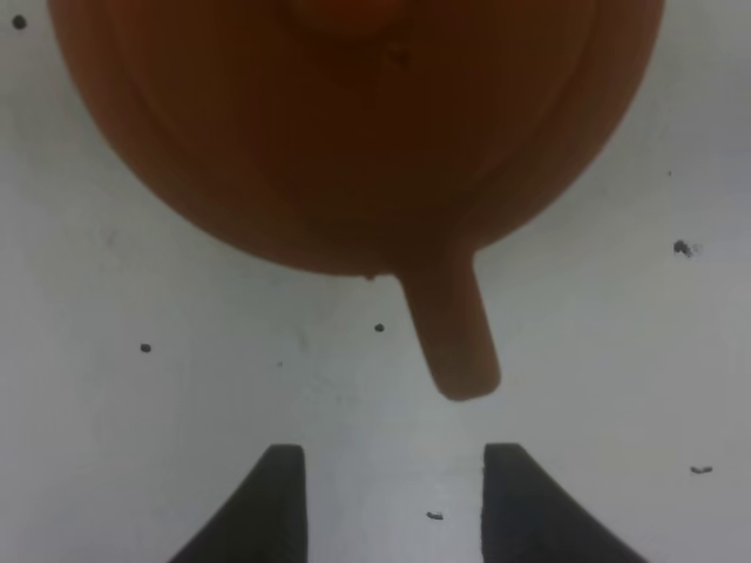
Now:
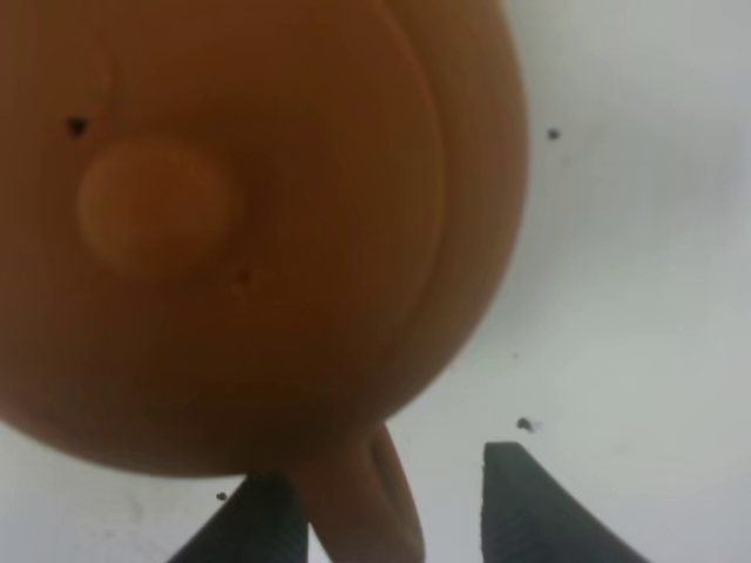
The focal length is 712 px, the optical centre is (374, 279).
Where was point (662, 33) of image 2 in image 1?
out of view
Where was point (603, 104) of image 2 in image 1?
out of view
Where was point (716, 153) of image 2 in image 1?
out of view
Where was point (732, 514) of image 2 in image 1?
out of view
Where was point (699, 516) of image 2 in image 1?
out of view
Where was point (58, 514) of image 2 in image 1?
[227, 351]
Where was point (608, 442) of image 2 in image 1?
out of view
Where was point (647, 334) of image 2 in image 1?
out of view
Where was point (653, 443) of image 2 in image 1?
out of view
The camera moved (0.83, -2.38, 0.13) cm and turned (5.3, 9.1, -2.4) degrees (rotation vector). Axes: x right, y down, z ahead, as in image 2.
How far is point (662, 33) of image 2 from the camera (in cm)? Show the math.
In image 1: out of view, so can't triangulate
Estimated depth ~ 14.6 cm
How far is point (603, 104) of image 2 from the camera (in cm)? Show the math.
In image 1: out of view, so can't triangulate
Estimated depth ~ 15.1 cm
